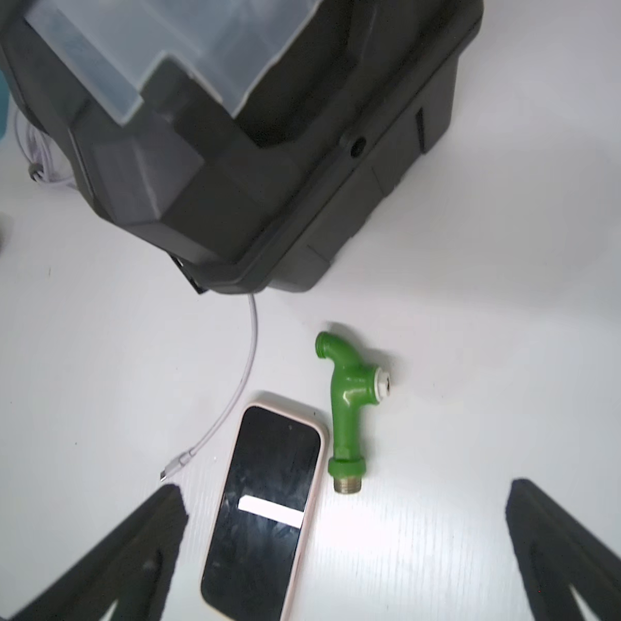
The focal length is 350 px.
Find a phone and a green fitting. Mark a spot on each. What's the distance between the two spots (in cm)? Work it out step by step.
Phone: at (280, 447), depth ≈ 27.3 cm
Green fitting: at (359, 382), depth ≈ 24.8 cm
Difference in the image plane ≈ 8.0 cm
Depth difference = 27.3 - 24.8 = 2.5 cm
Total distance = √(difference in the image plane² + depth difference²) = √(8.0² + 2.5²) = 8.4 cm
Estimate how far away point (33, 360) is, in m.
0.370
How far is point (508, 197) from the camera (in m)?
0.256
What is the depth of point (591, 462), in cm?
22.2
